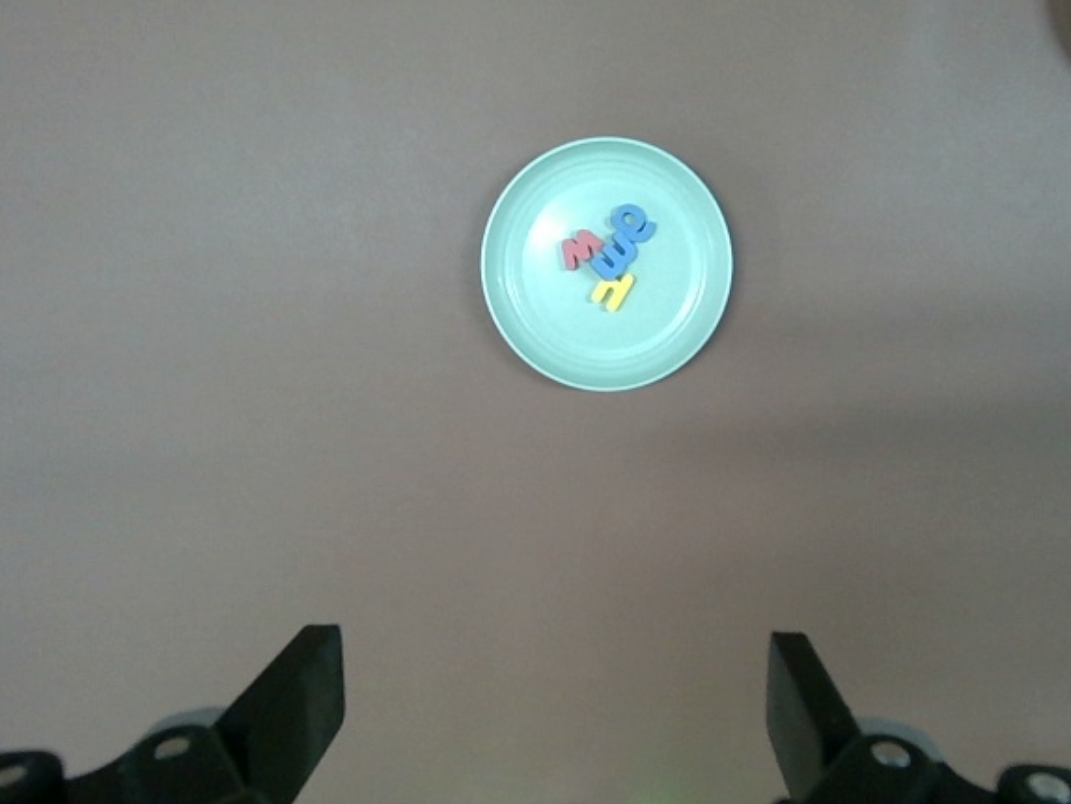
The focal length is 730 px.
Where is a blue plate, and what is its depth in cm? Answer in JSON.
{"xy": [549, 312], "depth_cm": 60.2}
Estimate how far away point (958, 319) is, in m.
0.612
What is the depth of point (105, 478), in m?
0.632
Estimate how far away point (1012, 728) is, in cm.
69.0
